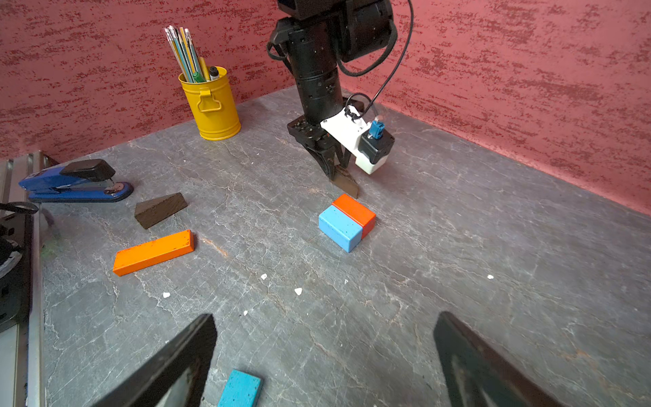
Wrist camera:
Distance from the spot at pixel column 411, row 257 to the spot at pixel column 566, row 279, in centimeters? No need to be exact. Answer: 19 cm or so.
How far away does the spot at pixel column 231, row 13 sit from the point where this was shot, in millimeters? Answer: It's about 588 mm away.
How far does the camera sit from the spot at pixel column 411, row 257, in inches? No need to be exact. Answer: 12 in or so.
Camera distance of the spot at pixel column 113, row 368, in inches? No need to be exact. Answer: The depth is 9 in.
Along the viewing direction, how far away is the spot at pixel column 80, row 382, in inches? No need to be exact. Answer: Looks like 9 in.
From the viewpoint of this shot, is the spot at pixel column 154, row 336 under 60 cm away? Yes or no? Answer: yes
